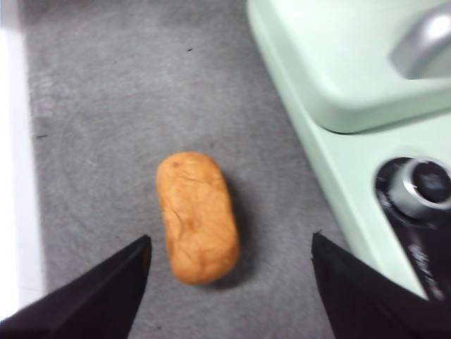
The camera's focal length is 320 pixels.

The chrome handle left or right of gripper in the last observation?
Right.

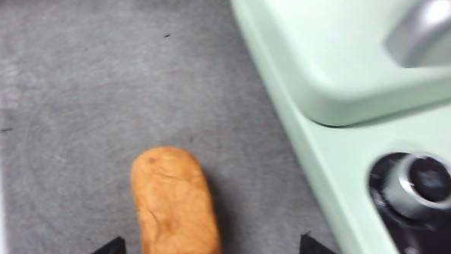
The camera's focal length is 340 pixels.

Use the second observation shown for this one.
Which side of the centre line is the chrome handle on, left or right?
Right.

